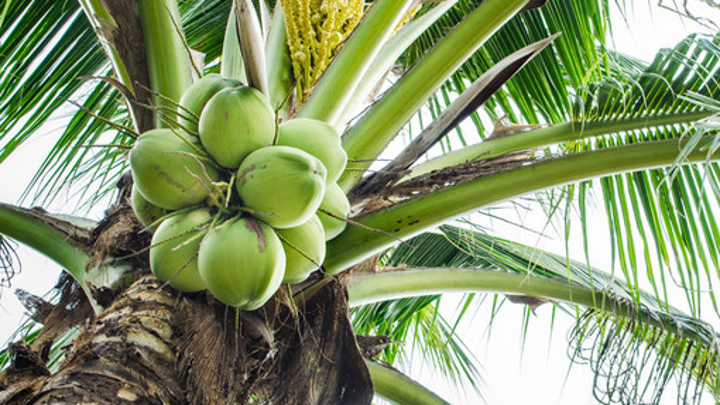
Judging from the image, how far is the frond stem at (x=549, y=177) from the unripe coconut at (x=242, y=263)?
I get 0.9 meters.
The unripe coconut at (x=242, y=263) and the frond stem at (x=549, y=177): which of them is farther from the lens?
It would be the frond stem.
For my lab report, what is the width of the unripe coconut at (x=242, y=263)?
About 0.2 meters across.
